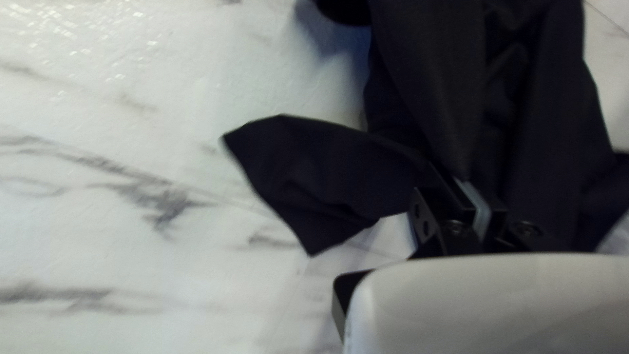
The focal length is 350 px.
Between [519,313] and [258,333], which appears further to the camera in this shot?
[258,333]

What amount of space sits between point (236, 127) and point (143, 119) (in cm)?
7.7

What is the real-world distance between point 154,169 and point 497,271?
0.296m

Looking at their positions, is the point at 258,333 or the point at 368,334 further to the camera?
the point at 258,333

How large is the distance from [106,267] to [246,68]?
0.228 meters

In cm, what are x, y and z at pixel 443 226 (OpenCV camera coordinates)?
(4.4, 1.6, 11.2)

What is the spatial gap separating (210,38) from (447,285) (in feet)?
0.908

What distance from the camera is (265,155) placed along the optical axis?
31.0 centimetres

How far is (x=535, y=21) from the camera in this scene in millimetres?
335

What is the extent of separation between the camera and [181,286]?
35.0 centimetres

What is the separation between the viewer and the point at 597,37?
14.09 inches

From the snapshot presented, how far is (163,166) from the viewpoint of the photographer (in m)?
0.310

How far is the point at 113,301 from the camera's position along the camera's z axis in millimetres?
341

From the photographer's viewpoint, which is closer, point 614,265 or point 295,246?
point 614,265

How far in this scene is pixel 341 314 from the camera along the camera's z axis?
91mm

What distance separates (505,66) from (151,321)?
437mm

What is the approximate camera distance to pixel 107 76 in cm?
28.0

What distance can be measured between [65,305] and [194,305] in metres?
0.119

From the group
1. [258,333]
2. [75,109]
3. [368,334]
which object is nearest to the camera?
[368,334]

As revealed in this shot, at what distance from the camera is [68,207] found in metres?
0.305

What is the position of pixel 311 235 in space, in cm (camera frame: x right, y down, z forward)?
(0.5, 6.0, 35.1)

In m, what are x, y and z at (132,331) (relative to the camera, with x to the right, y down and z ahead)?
(-0.178, 0.158, 0.355)

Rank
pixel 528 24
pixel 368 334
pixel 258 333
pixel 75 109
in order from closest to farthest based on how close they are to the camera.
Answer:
1. pixel 368 334
2. pixel 75 109
3. pixel 528 24
4. pixel 258 333
